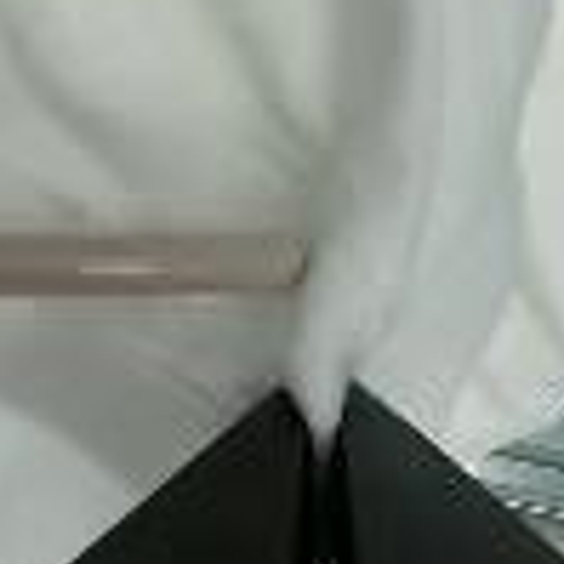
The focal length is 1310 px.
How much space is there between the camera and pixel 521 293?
1.141 ft

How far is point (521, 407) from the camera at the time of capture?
36.7 cm

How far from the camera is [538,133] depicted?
0.34m

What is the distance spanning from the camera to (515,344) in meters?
0.35

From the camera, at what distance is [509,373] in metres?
0.36
